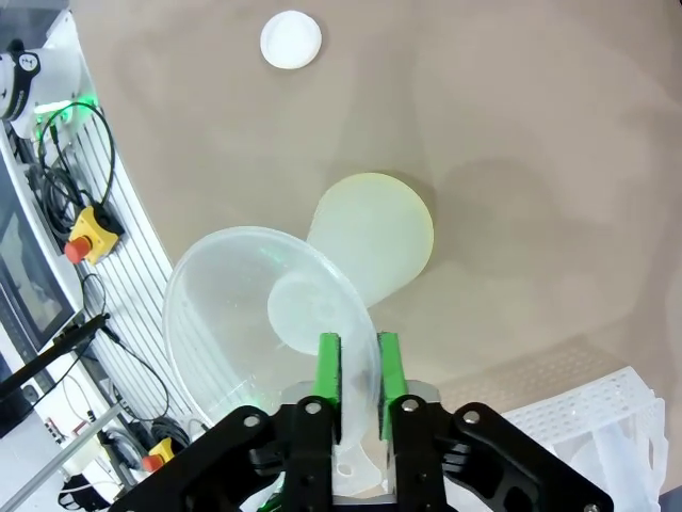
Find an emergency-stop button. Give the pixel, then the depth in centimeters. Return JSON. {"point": [82, 241], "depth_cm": 55}
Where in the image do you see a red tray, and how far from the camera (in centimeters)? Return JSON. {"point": null, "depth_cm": null}
